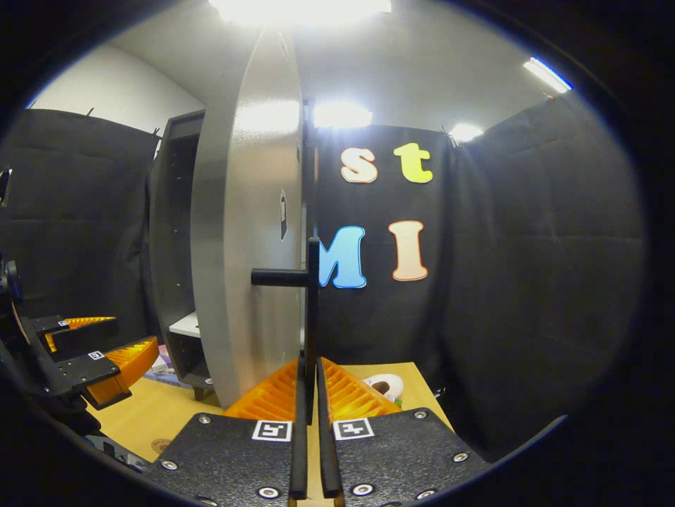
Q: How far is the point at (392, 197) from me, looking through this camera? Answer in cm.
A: 99.3cm
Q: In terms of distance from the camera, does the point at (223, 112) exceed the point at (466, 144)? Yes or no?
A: no
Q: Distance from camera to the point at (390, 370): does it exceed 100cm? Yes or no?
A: no
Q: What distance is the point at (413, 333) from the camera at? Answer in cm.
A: 90.7cm
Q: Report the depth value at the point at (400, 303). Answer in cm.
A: 91.7cm
